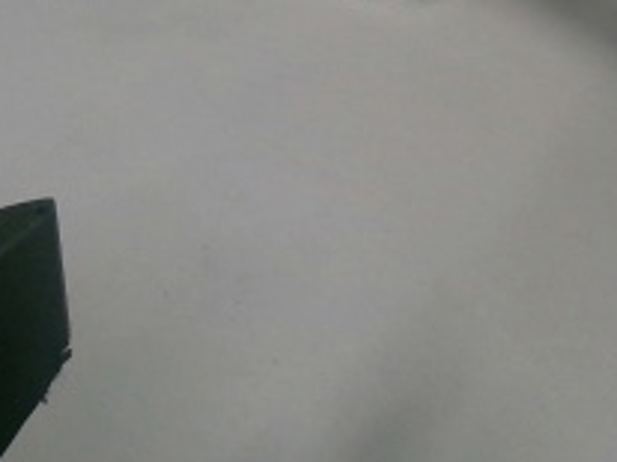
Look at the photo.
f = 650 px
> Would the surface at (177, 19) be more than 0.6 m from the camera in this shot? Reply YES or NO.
NO
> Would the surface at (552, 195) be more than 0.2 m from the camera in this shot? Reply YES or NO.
YES
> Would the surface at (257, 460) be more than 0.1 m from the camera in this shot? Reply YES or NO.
YES
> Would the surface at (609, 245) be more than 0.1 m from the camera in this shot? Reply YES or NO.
YES
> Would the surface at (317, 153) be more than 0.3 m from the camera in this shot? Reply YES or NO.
NO
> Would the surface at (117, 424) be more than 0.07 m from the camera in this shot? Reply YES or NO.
YES
